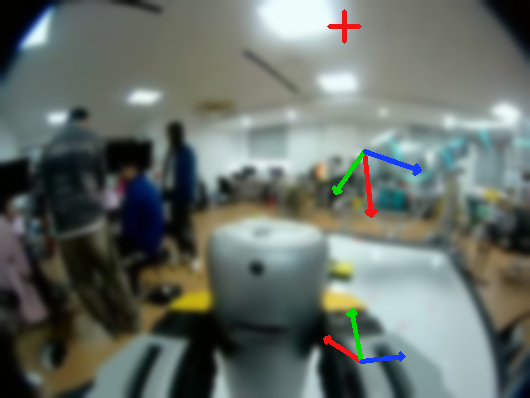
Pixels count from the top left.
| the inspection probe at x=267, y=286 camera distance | 6 centimeters. |
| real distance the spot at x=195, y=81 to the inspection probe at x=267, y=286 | 355 centimeters. |
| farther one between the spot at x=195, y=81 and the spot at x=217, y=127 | The spot at x=217, y=127. |
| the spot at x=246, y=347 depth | 6 centimeters. |
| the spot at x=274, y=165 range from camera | 556 centimeters. |
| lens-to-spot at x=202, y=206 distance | 510 centimeters. |
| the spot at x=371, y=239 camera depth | 71 centimeters. |
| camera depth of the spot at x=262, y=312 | 6 centimeters. |
